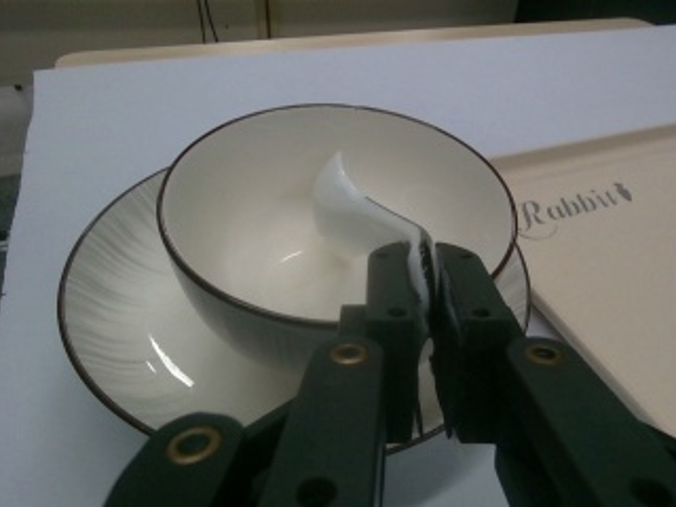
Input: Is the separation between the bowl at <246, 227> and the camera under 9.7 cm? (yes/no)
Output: No.
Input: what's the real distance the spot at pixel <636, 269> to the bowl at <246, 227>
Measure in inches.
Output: ~7.9 in.
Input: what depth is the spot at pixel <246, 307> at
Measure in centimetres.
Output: ~11.5 cm.
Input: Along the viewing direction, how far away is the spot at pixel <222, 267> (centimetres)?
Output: ~17.3 cm.
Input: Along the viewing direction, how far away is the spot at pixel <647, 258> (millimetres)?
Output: ~234 mm.
